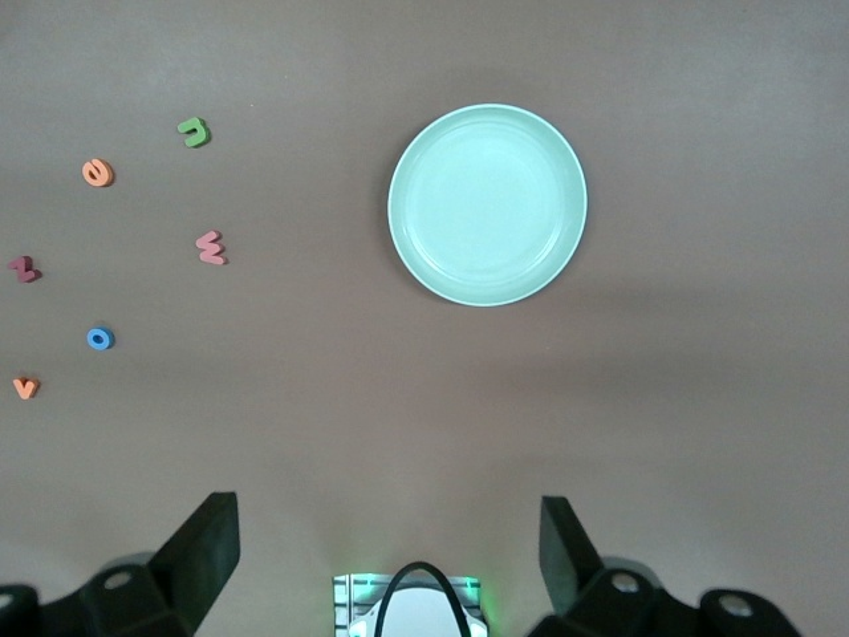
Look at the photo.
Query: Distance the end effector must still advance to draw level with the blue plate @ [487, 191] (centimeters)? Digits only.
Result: 38.2
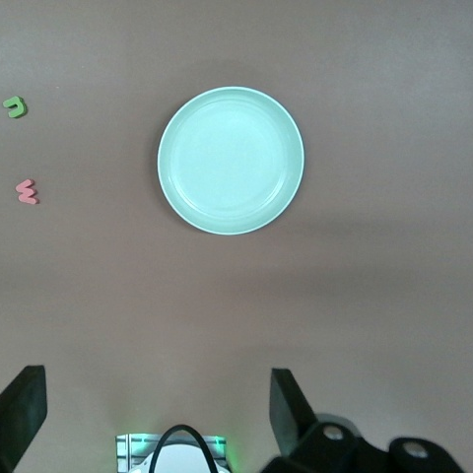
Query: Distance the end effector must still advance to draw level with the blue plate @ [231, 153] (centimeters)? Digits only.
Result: 38.7
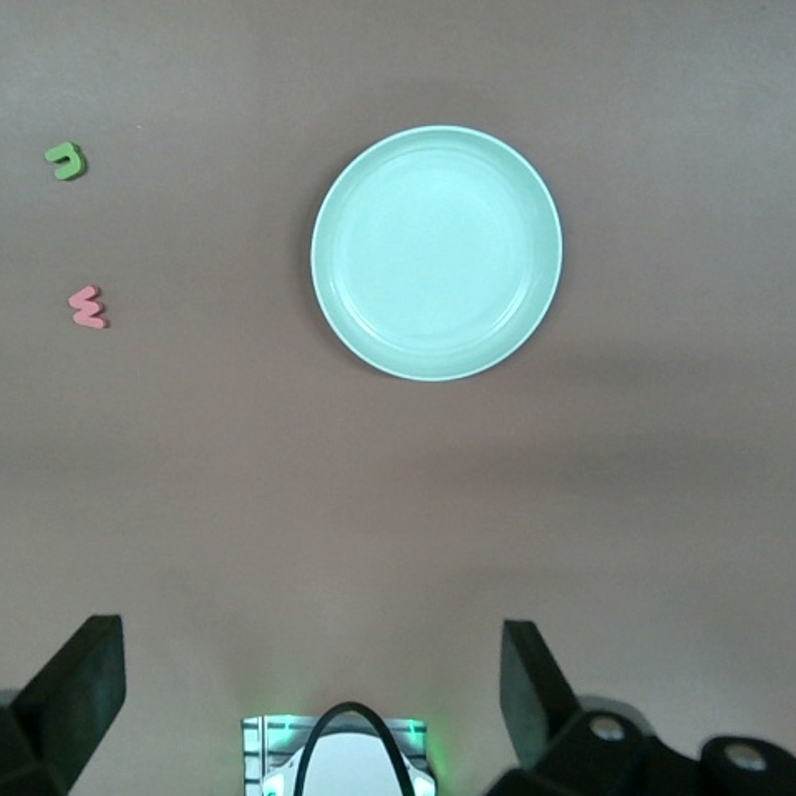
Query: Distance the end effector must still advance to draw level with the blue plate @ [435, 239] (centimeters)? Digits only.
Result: 37.8
